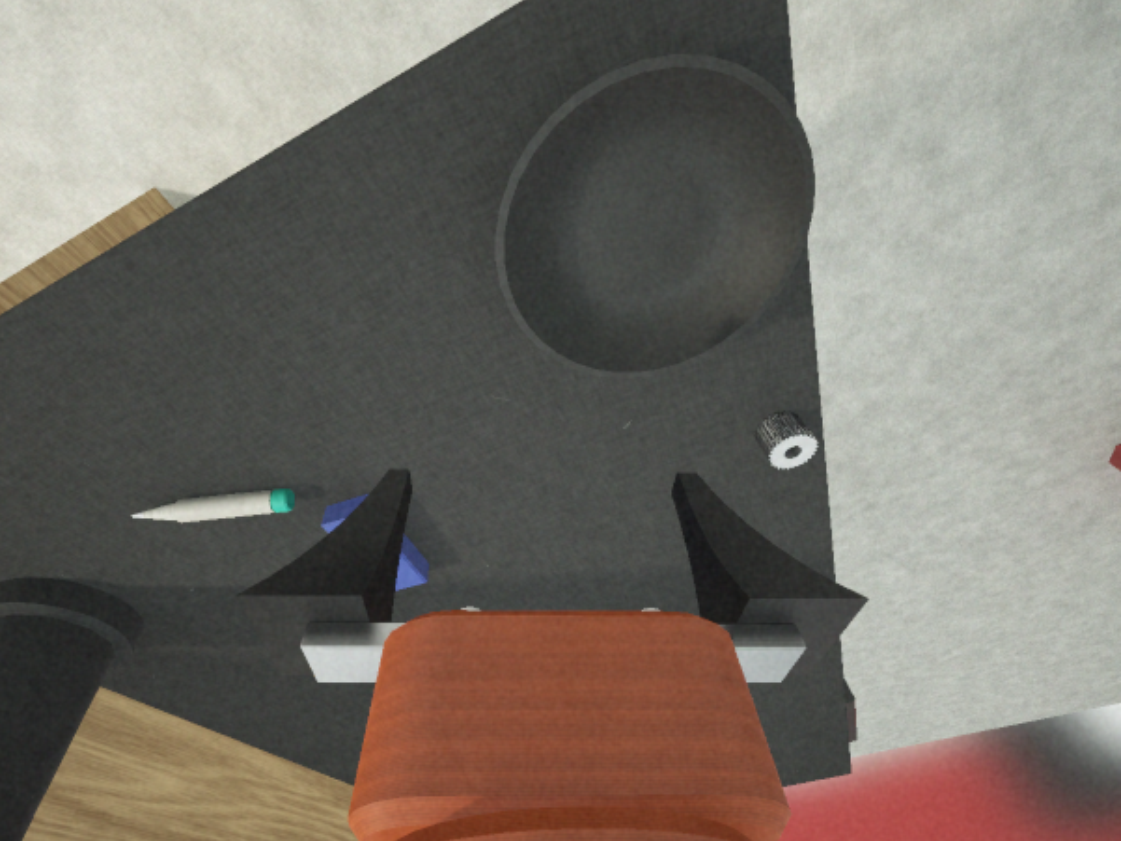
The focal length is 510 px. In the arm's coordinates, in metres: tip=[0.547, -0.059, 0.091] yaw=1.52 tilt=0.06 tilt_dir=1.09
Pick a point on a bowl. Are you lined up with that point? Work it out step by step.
Bowl: at (655, 215)
Going straight down, the gripper lands at: (522, 321)
Gap right in the picture ≈ 0.049 m
Gap up in the picture ≈ 0.047 m
Picture right, in the arm's axes = (cos(yaw), sin(yaw)) = (cos(1.52), sin(1.52)) = (0.051, 0.999)
Picture up, in the arm's axes = (-sin(yaw), cos(yaw)) = (-0.999, 0.051)
Move = gap right × picture right + gap up × picture up = 0.049 × (0.051, 0.999) + 0.047 × (-0.999, 0.051) = (-0.044, 0.051) m
Goal = tip + move = (0.547, -0.059) + (-0.044, 0.051) = (0.503, -0.008) m
Distance to move = √((-0.044)² + 0.051²) = 0.067 m
Lined up (within 0.02 m)? 0.067 ≥ 0.02, so no
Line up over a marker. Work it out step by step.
Marker: at (224, 506)
Going straight down, the gripper lands at: (522, 321)
Gap right in the picture ≈ -0.154 m
Gap up in the picture ≈ -0.101 m
Picture right, in the arm's axes = (cos(yaw), sin(yaw)) = (cos(1.52), sin(1.52)) = (0.051, 0.999)
Picture up, in the arm's axes = (-sin(yaw), cos(yaw)) = (-0.999, 0.051)
Move = gap right × picture right + gap up × picture up = -0.154 × (0.051, 0.999) + (-0.101) × (-0.999, 0.051) = (0.093, -0.159) m
Goal = tip + move = (0.547, -0.059) + (0.093, -0.159) = (0.640, -0.218) m
Distance to move = √(0.093² + (-0.159)²) = 0.184 m
Already lined up (within 0.02 m)? 0.184 ≥ 0.02, so no
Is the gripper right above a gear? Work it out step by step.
Gear: at (786, 441)
Going straight down, the gripper lands at: (522, 321)
Gap right in the picture ≈ 0.131 m
Gap up in the picture ≈ -0.055 m
Picture right, in the arm's axes = (cos(yaw), sin(yaw)) = (cos(1.52), sin(1.52)) = (0.051, 0.999)
Picture up, in the arm's axes = (-sin(yaw), cos(yaw)) = (-0.999, 0.051)
Move = gap right × picture right + gap up × picture up = 0.131 × (0.051, 0.999) + (-0.055) × (-0.999, 0.051) = (0.062, 0.128) m
Goal = tip + move = (0.547, -0.059) + (0.062, 0.128) = (0.609, 0.069) m
Distance to move = √(0.062² + 0.128²) = 0.142 m
Lined up (within 0.02 m)? 0.142 ≥ 0.02, so no
